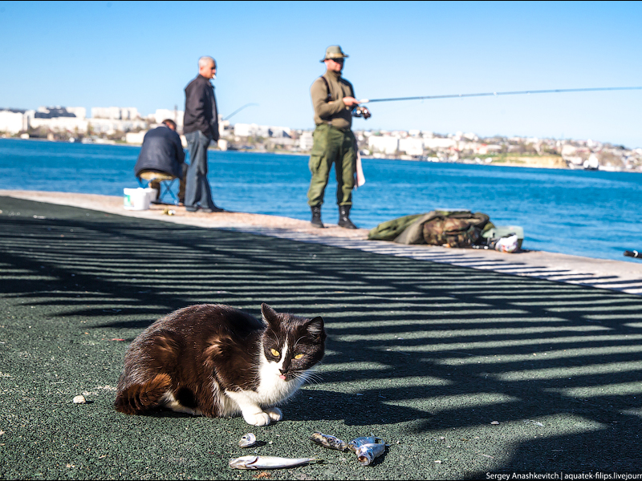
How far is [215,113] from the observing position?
981 centimetres

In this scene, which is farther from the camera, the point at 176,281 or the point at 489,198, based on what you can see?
the point at 489,198

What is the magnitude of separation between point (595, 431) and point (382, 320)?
1.70 meters

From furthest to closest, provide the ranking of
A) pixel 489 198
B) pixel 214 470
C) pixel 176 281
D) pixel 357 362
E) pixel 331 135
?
pixel 489 198
pixel 331 135
pixel 176 281
pixel 357 362
pixel 214 470

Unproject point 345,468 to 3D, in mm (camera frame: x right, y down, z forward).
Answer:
(73, 681, 1747)

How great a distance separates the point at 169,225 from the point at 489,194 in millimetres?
41684

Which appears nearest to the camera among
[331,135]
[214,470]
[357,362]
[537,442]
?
[214,470]

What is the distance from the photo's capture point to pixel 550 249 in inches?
612

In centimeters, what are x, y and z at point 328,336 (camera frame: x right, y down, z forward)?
(4, 53, 326)

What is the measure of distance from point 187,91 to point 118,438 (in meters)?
8.51

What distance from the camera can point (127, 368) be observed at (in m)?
1.98

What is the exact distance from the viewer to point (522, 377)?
2.84 m

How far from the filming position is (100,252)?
5.64 m

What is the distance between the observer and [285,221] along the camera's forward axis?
33.2 feet

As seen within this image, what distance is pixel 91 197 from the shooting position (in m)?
12.5

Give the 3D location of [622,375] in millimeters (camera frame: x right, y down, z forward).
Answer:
(1565, 702, 3011)

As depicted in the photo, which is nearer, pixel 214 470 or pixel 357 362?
pixel 214 470

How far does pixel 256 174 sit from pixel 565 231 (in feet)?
135

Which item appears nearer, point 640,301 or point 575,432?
point 575,432

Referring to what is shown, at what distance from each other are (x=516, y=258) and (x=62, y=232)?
5515 mm

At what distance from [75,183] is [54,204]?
25.4 m

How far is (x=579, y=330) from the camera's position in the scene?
3.88 meters

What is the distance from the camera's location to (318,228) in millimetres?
9355
